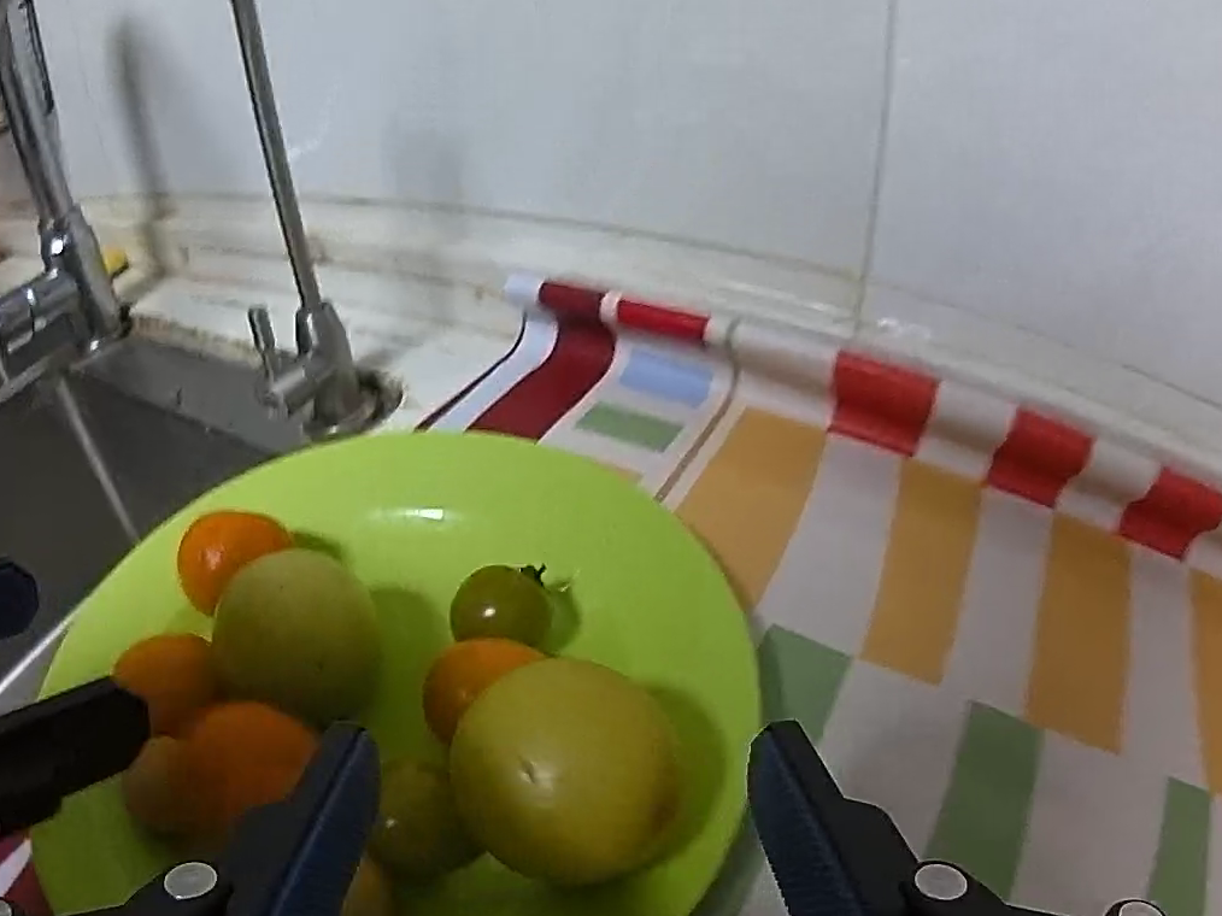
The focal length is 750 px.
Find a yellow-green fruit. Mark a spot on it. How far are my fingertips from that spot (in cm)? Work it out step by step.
Where the fingertips would meet: pixel (570, 739), depth ≈ 12.9 cm
Yellow-green fruit: pixel (563, 762), depth ≈ 14.0 cm
Ahead = object depth - fingertip depth = 14.0 - 12.9 = 1.1 cm
Right of the fingertips ≈ -0.1 cm
Down from the fingertips ≈ 0.8 cm
Distance = √(ahead² + right² + down²) = √(1.1² + (-0.1)² + 0.8²) = 1.4 cm
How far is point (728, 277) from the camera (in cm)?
30.0
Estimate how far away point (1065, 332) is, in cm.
23.1
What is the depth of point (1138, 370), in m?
0.22
